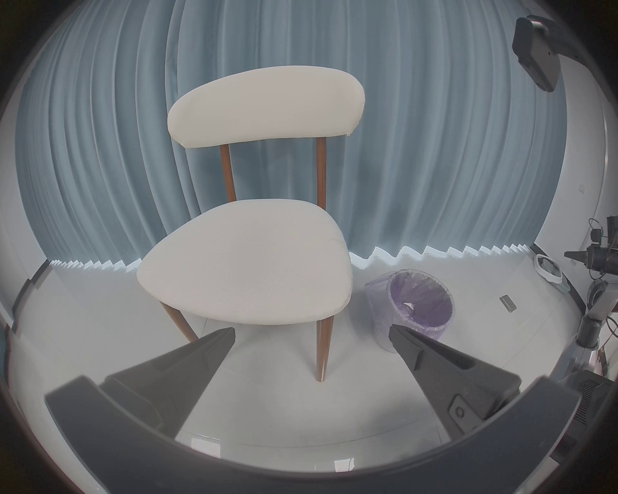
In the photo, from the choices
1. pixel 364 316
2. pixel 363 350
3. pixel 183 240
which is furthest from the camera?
pixel 364 316

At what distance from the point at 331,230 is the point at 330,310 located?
16.6 centimetres

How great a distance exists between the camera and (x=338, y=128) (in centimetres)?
32.6

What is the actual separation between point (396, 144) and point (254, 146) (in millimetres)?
562

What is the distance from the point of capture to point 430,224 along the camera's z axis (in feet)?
2.652

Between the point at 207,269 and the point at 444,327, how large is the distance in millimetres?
562

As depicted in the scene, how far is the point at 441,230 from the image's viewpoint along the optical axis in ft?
2.767

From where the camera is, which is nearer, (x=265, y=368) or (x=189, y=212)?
(x=265, y=368)

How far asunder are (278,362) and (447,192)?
1.074 meters

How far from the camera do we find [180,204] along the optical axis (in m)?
0.627

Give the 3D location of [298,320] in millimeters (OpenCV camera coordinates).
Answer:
(-12, 92, 199)

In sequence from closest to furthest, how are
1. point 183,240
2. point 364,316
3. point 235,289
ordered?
1. point 235,289
2. point 183,240
3. point 364,316

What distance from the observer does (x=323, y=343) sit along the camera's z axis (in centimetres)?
29.7

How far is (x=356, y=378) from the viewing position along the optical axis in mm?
448

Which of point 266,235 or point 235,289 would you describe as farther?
point 266,235

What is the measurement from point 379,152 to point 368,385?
834 mm

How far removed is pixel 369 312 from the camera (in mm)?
659

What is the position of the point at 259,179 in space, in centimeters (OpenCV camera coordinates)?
(-20.3, -28.1, 64.3)

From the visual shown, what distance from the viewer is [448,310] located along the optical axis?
1.250ft

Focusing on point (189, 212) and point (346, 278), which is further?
point (189, 212)

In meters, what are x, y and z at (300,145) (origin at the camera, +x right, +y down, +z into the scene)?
(-0.028, -0.378, 0.562)

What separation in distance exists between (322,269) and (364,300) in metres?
0.563

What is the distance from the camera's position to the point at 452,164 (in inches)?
23.66
